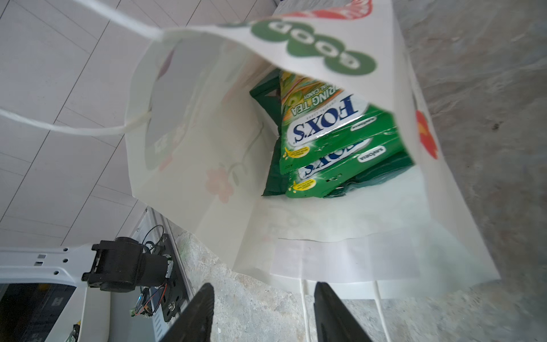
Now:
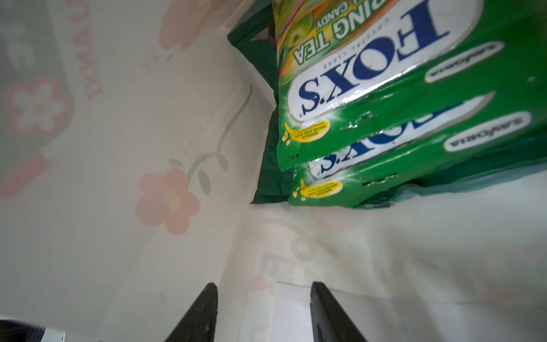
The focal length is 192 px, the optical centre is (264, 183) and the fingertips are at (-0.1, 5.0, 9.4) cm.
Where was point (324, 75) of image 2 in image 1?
[306, 122]
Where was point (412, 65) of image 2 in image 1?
[345, 122]
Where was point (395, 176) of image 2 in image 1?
[341, 175]
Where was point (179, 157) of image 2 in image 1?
[223, 162]
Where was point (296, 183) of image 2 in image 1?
[290, 183]
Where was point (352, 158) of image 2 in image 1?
[321, 167]
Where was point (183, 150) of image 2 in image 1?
[225, 158]
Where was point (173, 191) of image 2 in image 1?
[221, 180]
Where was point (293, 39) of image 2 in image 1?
[290, 102]
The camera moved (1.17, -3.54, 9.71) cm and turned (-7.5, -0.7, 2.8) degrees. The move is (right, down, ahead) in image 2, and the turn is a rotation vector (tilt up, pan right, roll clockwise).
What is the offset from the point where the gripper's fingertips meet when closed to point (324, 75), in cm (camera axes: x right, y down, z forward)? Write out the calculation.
Match in image 1: (306, 122)
Lens distortion: small
Corrected for the turn = (306, 122) rotated by (7.5, 0.7, -2.8) degrees = (307, 91)
Disparity in x = 307 - 324 = -17 px
Pixels from centre = 307 - 264 = 43 px
Depth = (focal length * move right - pixels from centre * move ahead) / disparity = (192 * 1.17 - 43 * 9.71) / (-17) = (224.64 - 417.53) / (-17) = -192.89 / (-17) = 11.3 cm
Right of the camera ~ 3.6 cm
Down from the camera ~ -5.9 cm
Offset = (right, down, depth) - fingertips = (3.6, -5.9, 11.3) - (-0.1, 5.0, 9.4) = (3.7, -10.9, 1.9) cm
Between the fingers? no
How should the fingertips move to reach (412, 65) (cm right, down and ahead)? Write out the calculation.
Match in image 1: (345, 122)
Lens distortion: small
Corrected for the turn = (345, 122) rotated by (7.5, 0.7, -2.8) degrees = (348, 88)
Disparity in x = 348 - 412 = -64 px
Pixels from centre = 348 - 264 = 84 px
Depth = (focal length * move right - pixels from centre * move ahead) / disparity = (192 * 1.17 - 84 * 9.71) / (-64) = (224.64 - 815.64) / (-64) = -591 / (-64) = 9.2 cm
Right of the camera ~ 7.1 cm
Down from the camera ~ -5.3 cm
Offset = (right, down, depth) - fingertips = (7.1, -5.3, 9.2) - (-0.1, 5.0, 9.4) = (7.2, -10.3, -0.2) cm
Between the fingers? no
